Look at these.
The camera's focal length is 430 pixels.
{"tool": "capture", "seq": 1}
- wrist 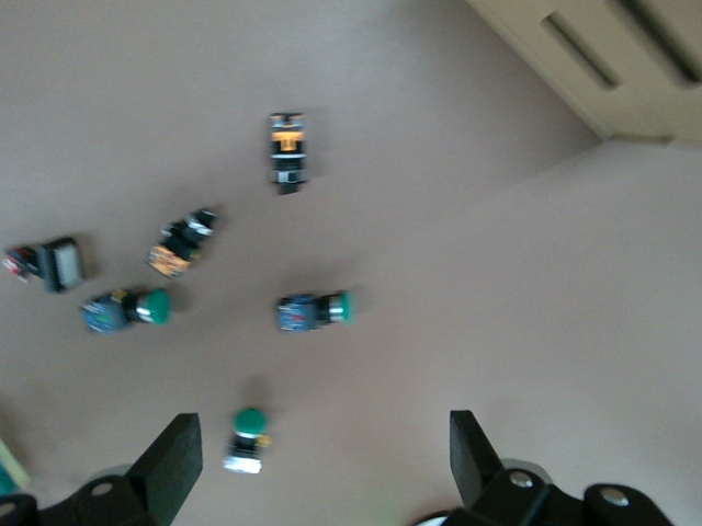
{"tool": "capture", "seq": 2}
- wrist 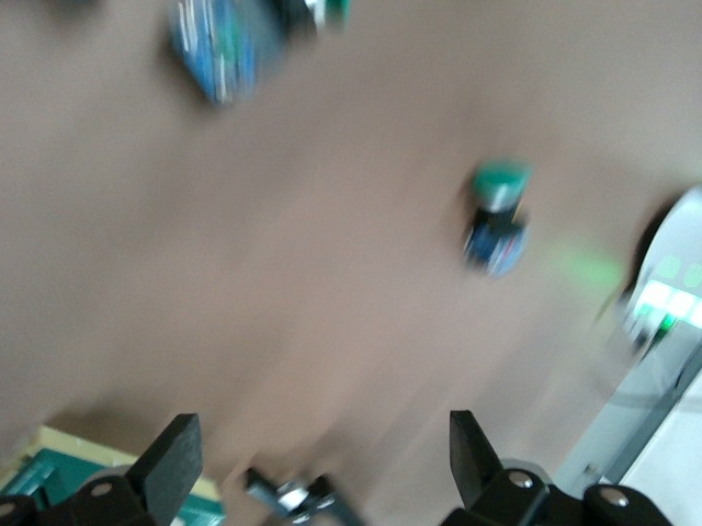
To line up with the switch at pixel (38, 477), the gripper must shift left.
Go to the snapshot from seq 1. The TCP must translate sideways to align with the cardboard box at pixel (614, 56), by 21.2 cm to the right.
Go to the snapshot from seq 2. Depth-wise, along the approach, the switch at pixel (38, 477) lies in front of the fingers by 3.4 cm.
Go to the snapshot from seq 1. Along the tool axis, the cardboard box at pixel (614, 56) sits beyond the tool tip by 17.9 cm.
